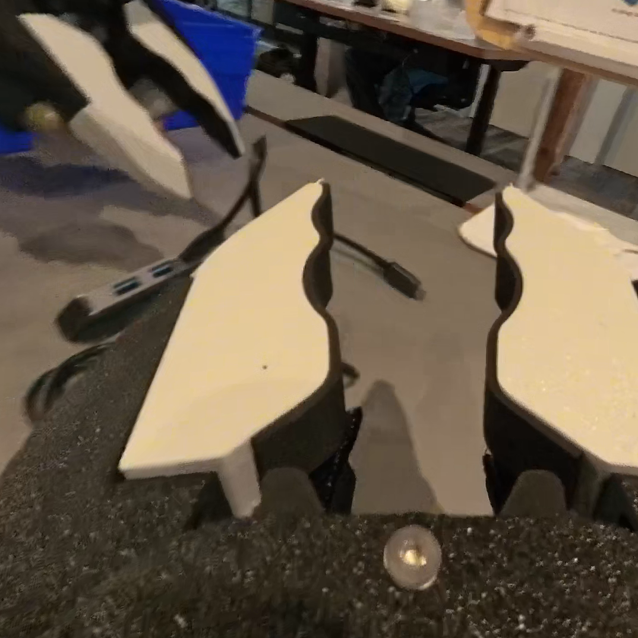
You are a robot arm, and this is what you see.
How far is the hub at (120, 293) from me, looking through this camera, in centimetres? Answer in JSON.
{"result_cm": 26.3}
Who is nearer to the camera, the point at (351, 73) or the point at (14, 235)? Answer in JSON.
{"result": "point at (14, 235)"}
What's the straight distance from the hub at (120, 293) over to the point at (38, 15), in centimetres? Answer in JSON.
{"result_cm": 12.7}
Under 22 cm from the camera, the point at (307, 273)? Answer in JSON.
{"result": true}
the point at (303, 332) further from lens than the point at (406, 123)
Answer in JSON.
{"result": false}
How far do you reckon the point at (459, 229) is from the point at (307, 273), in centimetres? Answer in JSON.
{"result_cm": 32.4}
